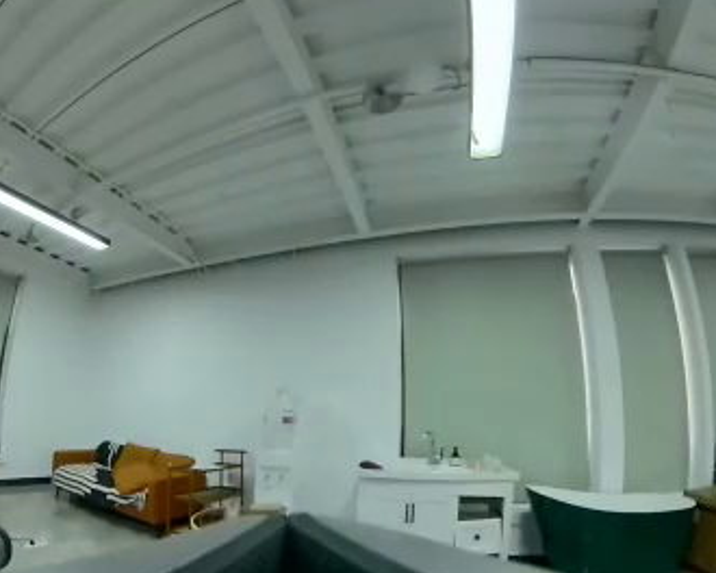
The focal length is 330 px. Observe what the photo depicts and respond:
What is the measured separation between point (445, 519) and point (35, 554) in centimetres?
287.0

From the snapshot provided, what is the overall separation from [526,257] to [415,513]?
2414 mm

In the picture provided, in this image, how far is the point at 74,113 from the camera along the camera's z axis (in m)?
1.62

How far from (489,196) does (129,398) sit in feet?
14.48

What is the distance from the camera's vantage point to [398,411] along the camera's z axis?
104.71 inches

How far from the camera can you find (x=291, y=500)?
2.09 metres

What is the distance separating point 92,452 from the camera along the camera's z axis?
8.949 ft

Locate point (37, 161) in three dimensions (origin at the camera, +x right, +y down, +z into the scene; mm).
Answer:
(-2262, -1073, 1707)

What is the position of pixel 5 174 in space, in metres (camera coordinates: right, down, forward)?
(-2.897, -1.163, 1.825)

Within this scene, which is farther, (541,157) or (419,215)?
(419,215)

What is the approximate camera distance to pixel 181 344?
3.28m

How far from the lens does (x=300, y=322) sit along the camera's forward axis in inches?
123.08

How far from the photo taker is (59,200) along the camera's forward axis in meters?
2.31

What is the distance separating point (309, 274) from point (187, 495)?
2.38 metres

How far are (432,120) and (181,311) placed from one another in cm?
316.3

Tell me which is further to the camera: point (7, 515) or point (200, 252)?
point (200, 252)

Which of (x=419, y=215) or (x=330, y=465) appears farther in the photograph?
(x=419, y=215)

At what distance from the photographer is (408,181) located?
2738 mm

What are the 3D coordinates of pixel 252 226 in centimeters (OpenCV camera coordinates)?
(-104.3, -63.1, 323.7)

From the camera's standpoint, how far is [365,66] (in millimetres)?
1769

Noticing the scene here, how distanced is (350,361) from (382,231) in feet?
3.94
